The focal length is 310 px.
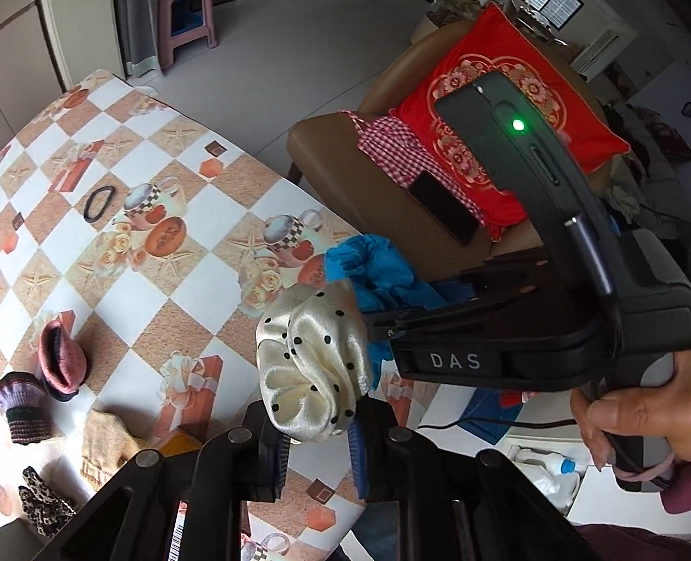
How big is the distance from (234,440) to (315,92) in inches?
58.75

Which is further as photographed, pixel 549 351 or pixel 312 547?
pixel 312 547

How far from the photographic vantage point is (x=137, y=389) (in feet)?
0.768

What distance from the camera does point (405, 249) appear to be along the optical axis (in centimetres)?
53.1

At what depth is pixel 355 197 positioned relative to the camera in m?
0.533

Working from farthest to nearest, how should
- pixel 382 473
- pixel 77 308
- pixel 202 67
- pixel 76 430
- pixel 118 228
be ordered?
1. pixel 202 67
2. pixel 118 228
3. pixel 77 308
4. pixel 76 430
5. pixel 382 473

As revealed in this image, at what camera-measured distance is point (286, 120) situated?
3.704ft

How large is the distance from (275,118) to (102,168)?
98.1cm

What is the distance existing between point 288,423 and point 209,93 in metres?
1.431

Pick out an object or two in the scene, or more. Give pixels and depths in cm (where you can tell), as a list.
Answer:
- black hair band [99, 203]
- leopard-print scrunchie [44, 503]
- table [191, 289]: 28.5 cm
- tan cloth [104, 441]: 18.3 cm

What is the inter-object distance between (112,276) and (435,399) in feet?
3.336

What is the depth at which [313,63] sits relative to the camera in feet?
4.328

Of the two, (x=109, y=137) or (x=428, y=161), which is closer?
(x=109, y=137)

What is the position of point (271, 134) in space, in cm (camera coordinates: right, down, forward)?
(-27.8, -57.8, 108.1)

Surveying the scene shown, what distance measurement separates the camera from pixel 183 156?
0.326 metres

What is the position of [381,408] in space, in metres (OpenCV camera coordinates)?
(0.012, 0.041, 0.093)

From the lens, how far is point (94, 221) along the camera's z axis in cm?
26.4

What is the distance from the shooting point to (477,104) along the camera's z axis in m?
0.078
